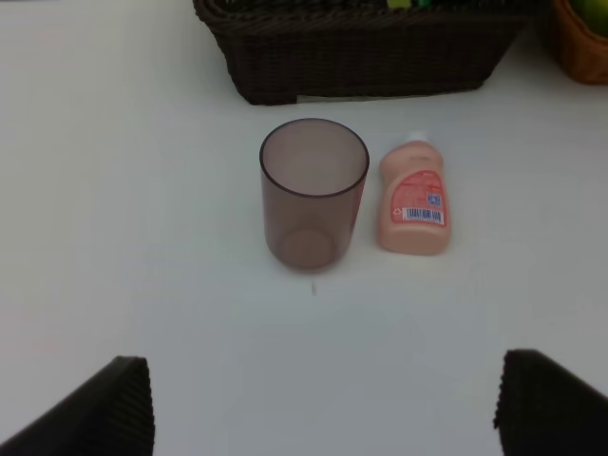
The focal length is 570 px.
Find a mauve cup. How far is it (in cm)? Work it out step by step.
Position in the image: (313, 159)
Opposite edges: (314, 119), (314, 271)
Size in the image = 271 − 119 = 152 px
Actual size ≈ 10.9 cm
Depth = focal length × actual size / size in the image = 570 × 10.9 / 152 = 40.9 cm
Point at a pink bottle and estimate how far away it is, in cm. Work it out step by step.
Position in the image: (414, 223)
Opposite edges: (382, 196), (446, 198)
Size in the image = √((446 − 382)² + (198 − 196)²) = 64 px
Actual size ≈ 4.8 cm
Depth = focal length × actual size / size in the image = 570 × 4.8 / 64 = 42.8 cm
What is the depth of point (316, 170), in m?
0.374
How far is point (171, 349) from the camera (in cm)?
38.0
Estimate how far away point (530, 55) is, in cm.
59.2
